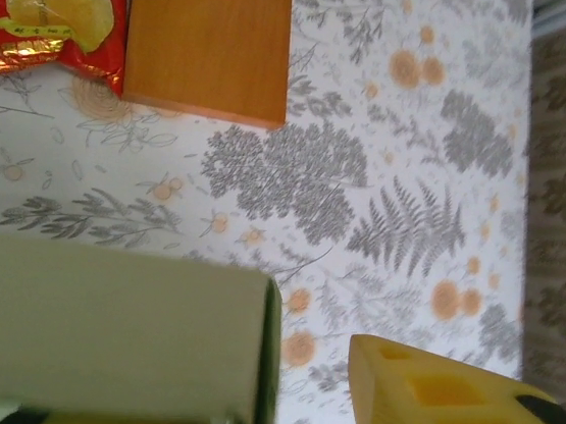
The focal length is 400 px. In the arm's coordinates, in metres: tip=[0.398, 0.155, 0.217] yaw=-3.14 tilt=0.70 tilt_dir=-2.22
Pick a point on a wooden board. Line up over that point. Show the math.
Wooden board: at (209, 37)
Going straight down, the gripper lands at: (145, 286)
Offset right in the image ≈ 0.036 m
Offset up in the image ≈ 0.176 m
Image right, in the arm's axes = (cos(yaw), sin(yaw)) = (cos(-3.14), sin(-3.14)) = (-1.000, -0.002)
Image up, in the arm's axes = (-sin(yaw), cos(yaw)) = (0.002, -1.000)
Move = offset right × image right + offset up × image up = 0.036 × (-1.000, -0.002) + 0.176 × (0.002, -1.000) = (-0.036, -0.176) m
Target = tip + move = (0.398, 0.155) + (-0.036, -0.176) = (0.362, -0.021) m
Distance to move = √((-0.036)² + (-0.176)²) = 0.180 m
Lined up before moving (within 0.02 m)? 0.180 ≥ 0.02, so no
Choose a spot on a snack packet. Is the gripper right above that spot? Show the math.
Snack packet: at (41, 16)
Going straight down, the gripper lands at: (145, 286)
Offset right in the image ≈ -0.068 m
Offset up in the image ≈ 0.163 m
Image right, in the arm's axes = (cos(yaw), sin(yaw)) = (cos(-3.14), sin(-3.14)) = (-1.000, -0.002)
Image up, in the arm's axes = (-sin(yaw), cos(yaw)) = (0.002, -1.000)
Move = offset right × image right + offset up × image up = -0.068 × (-1.000, -0.002) + 0.163 × (0.002, -1.000) = (0.068, -0.163) m
Target = tip + move = (0.398, 0.155) + (0.068, -0.163) = (0.466, -0.008) m
Distance to move = √(0.068² + (-0.163)²) = 0.177 m
Lined up (within 0.02 m)? 0.177 ≥ 0.02, so no
